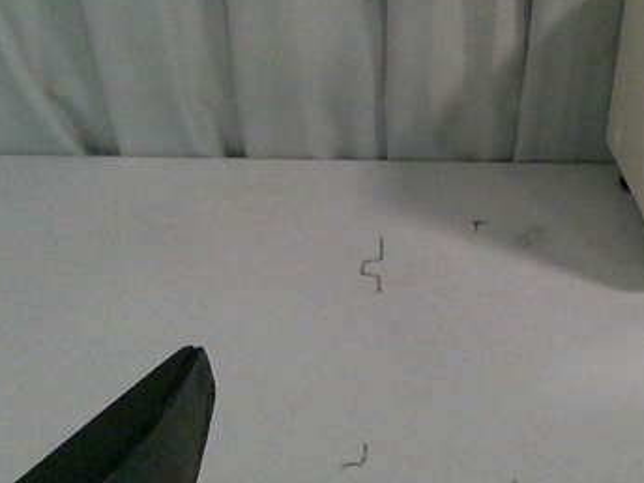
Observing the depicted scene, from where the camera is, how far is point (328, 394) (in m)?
0.451

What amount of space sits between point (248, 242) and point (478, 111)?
0.222 meters

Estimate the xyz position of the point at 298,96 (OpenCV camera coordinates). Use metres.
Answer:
(-0.019, -0.122, 0.632)

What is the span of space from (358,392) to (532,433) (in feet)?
0.342

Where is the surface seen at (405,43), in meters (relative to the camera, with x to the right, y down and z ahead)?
(0.067, -0.159, 0.590)

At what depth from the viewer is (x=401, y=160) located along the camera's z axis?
0.662m

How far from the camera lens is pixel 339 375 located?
1.521 feet

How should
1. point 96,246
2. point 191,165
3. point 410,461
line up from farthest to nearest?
1. point 191,165
2. point 96,246
3. point 410,461

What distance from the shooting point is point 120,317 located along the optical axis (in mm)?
524

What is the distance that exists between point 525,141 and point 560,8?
12.1cm

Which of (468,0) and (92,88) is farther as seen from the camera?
(92,88)

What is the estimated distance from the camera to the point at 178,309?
527mm

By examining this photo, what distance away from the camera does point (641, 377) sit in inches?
17.32

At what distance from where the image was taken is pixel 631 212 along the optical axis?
1.922 ft

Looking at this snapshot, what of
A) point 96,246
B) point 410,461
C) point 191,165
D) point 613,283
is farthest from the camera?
point 191,165

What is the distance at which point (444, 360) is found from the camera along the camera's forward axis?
467mm

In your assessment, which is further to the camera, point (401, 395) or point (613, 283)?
point (613, 283)

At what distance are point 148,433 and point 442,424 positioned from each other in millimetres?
358

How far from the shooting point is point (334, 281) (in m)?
0.538

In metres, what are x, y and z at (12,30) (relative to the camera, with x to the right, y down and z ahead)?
(-0.246, -0.170, 0.630)

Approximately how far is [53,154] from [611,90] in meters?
0.494

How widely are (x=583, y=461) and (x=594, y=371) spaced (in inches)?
2.83

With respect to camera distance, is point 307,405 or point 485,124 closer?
point 307,405
